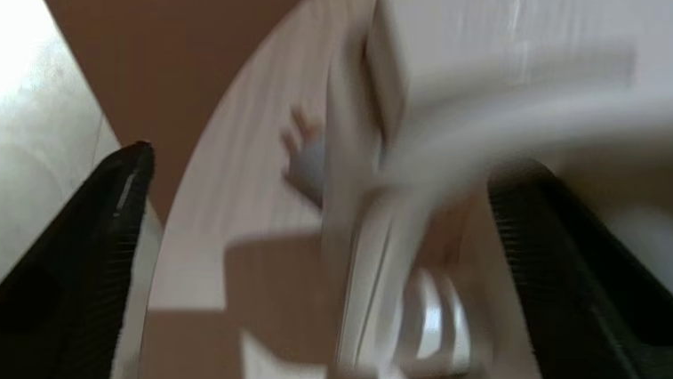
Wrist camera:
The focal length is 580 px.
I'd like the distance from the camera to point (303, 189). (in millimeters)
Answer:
Around 264 millimeters.
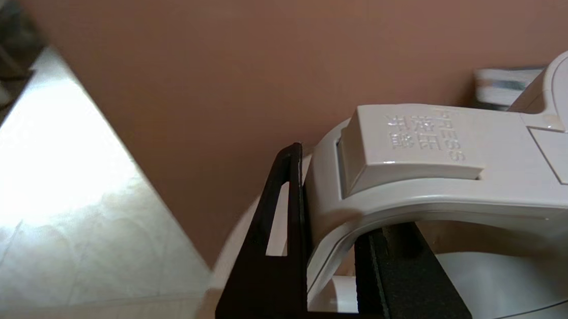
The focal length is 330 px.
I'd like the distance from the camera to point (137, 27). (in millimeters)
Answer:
Around 377 millimeters.
